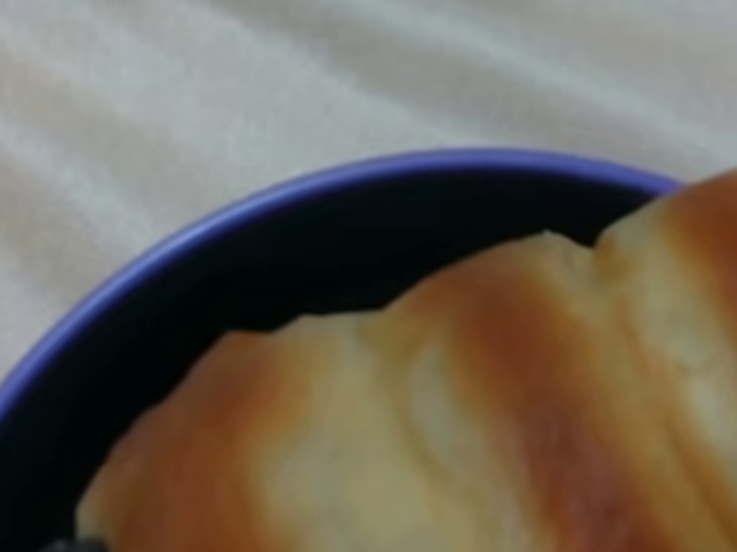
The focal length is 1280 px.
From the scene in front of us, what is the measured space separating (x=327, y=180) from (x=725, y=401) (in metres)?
0.081

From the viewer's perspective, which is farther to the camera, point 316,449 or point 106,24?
point 106,24

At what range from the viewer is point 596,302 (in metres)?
0.102

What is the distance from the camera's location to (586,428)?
9.3 cm

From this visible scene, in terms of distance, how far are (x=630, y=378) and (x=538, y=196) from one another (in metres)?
0.074

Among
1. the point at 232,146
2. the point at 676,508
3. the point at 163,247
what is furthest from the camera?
the point at 232,146

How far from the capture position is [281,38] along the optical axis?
0.217m

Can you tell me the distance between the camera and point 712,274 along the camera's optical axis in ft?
0.330

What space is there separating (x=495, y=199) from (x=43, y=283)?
7.8cm

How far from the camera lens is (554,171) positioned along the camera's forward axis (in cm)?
16.4

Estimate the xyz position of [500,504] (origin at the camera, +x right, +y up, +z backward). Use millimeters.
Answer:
(9, -16, -91)

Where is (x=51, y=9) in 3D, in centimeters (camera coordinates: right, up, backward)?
(-5.3, 4.5, -22.1)

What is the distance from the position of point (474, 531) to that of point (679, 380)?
0.065 ft

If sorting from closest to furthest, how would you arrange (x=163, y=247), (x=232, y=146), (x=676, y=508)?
(x=676, y=508), (x=163, y=247), (x=232, y=146)

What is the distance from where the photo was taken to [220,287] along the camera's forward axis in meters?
0.170

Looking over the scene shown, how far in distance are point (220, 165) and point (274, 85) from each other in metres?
0.017

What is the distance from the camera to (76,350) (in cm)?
15.9

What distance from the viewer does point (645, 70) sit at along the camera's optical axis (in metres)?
0.213

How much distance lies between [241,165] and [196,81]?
0.017 meters

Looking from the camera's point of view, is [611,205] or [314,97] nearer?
[611,205]

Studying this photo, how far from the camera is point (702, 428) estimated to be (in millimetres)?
94

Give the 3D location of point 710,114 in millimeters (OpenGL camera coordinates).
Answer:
(56, 27, -209)

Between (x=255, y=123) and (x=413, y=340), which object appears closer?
(x=413, y=340)
